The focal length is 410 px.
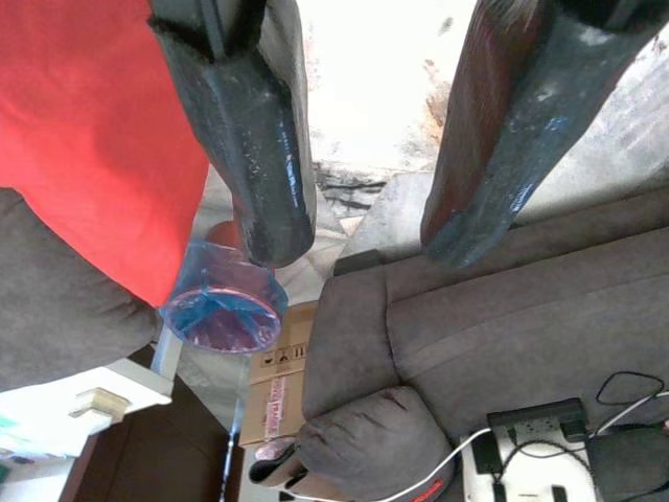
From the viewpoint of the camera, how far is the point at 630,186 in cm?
101.4

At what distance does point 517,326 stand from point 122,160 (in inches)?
29.38

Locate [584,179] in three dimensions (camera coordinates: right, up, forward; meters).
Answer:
(0.609, 0.190, 0.998)

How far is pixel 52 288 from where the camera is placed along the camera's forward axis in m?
0.447

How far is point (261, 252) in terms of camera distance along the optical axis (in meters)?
0.090

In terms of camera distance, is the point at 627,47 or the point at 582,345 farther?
the point at 582,345

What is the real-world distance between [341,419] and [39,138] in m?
0.689

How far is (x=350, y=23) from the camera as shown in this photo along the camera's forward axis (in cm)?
75.0

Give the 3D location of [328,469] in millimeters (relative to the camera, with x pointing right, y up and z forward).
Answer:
(-15, -433, 837)

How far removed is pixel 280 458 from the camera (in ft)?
3.283

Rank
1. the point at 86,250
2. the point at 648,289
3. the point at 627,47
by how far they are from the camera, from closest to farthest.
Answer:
the point at 627,47 → the point at 86,250 → the point at 648,289

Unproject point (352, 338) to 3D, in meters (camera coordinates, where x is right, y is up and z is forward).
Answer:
(0.039, -0.192, 0.971)

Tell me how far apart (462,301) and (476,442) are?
384 mm

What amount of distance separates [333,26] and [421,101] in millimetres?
234

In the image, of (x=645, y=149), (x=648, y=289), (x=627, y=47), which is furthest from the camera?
(x=645, y=149)

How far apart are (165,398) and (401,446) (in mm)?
646

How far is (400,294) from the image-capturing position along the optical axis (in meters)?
1.006

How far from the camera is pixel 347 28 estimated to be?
0.756 metres

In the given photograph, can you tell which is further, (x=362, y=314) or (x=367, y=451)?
(x=362, y=314)

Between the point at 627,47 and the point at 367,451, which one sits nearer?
the point at 627,47

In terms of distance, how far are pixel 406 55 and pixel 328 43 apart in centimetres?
15.1

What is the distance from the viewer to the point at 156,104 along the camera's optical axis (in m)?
0.478

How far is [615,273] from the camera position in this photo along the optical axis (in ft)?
2.641
